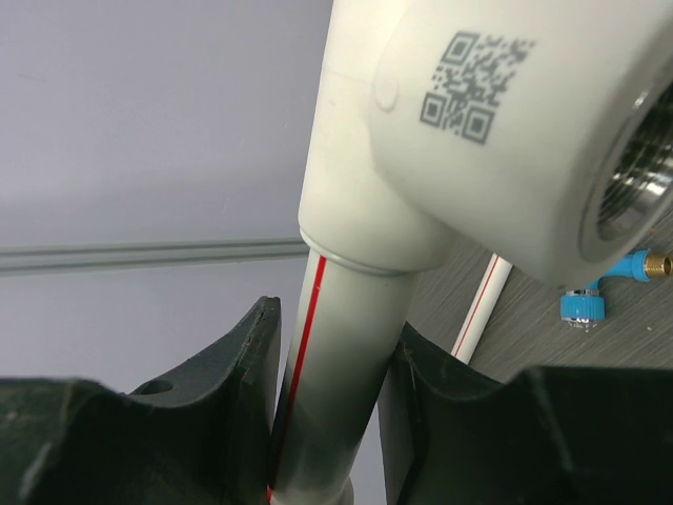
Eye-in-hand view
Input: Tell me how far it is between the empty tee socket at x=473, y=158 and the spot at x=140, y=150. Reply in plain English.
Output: approx 569 mm
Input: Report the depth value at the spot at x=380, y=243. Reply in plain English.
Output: Looks like 80 mm.
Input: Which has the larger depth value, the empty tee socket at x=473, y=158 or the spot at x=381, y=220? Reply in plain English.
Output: That would be the spot at x=381, y=220.
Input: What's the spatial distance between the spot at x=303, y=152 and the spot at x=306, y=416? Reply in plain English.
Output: It's about 582 mm.
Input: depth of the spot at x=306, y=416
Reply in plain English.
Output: The camera is 107 mm from the spot at x=306, y=416.
